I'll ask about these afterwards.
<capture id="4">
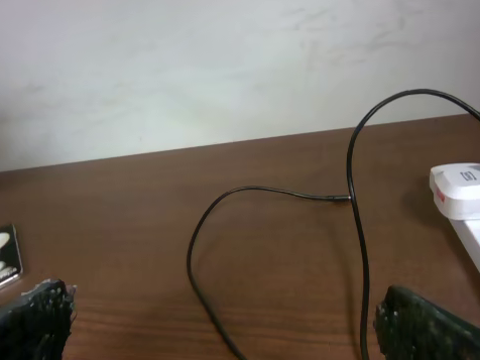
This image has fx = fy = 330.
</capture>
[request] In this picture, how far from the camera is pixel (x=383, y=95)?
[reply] About 56.3 centimetres
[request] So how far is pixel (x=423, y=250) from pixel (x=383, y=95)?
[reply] About 32.8 centimetres
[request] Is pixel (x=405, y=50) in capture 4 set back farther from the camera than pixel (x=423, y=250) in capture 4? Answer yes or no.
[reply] Yes
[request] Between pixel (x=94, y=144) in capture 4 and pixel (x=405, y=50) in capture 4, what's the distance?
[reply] About 61.7 centimetres
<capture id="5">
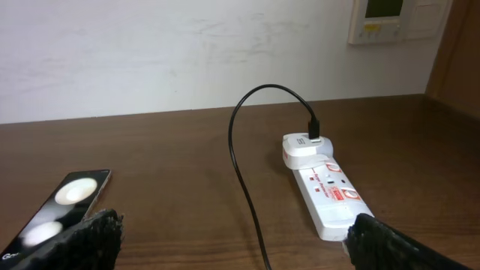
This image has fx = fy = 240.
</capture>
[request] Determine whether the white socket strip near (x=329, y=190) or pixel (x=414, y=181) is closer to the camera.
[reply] The white socket strip near (x=329, y=190)
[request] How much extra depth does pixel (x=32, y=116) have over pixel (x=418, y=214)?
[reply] About 29.1 centimetres
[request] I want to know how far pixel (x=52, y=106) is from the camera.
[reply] About 58.9 centimetres
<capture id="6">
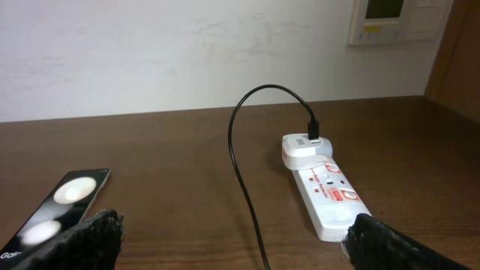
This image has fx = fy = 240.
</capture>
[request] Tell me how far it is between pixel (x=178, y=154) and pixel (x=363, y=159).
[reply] About 32.7 centimetres
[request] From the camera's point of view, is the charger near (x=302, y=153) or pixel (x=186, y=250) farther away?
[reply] The charger near (x=302, y=153)
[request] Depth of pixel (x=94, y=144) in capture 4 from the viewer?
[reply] About 69.9 centimetres
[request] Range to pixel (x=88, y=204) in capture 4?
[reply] About 54.3 centimetres
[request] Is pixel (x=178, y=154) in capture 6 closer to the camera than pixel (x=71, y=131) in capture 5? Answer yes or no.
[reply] Yes
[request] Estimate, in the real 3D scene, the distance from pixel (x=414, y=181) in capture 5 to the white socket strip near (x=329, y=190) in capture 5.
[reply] About 15.4 centimetres
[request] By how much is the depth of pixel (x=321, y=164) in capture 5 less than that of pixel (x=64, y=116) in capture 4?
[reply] 31.7 centimetres
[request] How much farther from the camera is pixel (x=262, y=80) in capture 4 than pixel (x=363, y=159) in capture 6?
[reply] 16.3 centimetres
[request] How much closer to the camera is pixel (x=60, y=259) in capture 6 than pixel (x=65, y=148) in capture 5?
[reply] 42.2 centimetres
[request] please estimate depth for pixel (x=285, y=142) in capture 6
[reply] About 36.9 centimetres
